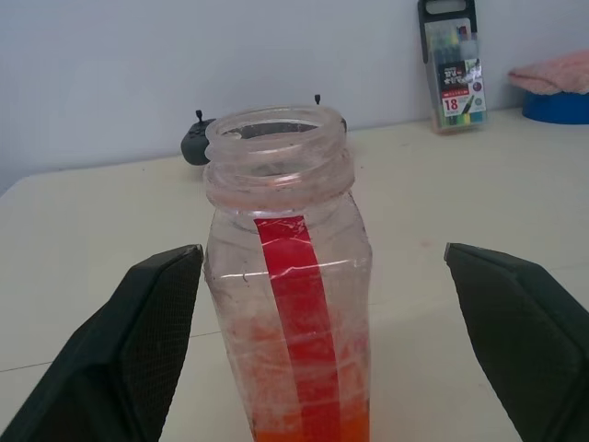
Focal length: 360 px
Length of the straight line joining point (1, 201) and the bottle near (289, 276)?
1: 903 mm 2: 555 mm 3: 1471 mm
2

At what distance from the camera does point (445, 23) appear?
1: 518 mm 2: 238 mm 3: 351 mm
1

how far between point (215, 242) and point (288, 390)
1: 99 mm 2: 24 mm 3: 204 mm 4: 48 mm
4

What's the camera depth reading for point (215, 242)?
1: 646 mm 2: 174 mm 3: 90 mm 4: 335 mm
3

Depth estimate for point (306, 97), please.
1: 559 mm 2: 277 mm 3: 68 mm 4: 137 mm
1

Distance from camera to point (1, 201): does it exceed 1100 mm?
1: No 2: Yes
1

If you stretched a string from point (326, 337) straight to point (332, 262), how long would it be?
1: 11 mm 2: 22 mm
2

